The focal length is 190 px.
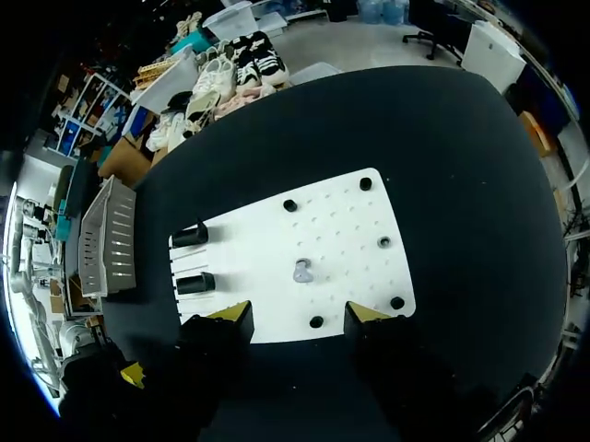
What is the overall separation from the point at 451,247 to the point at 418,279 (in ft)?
0.173

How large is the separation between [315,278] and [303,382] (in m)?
0.132

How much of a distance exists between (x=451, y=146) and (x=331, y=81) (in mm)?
199

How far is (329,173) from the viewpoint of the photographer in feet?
0.684

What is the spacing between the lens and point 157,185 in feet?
0.977

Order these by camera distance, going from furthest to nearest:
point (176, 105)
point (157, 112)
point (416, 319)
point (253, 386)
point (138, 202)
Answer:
point (157, 112)
point (176, 105)
point (138, 202)
point (253, 386)
point (416, 319)

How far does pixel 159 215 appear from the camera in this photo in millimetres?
279

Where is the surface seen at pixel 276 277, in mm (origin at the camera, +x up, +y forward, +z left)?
(-48, 198, 24)

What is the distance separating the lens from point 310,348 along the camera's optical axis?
0.602 ft

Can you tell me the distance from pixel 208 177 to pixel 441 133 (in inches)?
12.99

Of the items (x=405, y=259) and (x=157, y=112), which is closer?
(x=405, y=259)

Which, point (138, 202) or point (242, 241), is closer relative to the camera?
point (242, 241)

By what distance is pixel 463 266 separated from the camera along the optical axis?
6.03 inches

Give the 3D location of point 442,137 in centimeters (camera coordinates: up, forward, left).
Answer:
(12.0, 17.8, -18.3)

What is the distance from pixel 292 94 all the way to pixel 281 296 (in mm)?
284

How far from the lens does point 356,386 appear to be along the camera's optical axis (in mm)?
162

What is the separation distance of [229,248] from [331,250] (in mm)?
118

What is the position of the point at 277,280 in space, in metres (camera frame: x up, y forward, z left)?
(-0.051, 0.197, 0.023)

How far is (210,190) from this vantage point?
0.823 feet

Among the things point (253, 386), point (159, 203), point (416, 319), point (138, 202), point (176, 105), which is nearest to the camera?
point (416, 319)

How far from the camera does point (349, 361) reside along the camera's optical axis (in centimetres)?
17.0

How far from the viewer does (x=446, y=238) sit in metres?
0.164

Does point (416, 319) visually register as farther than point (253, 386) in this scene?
No
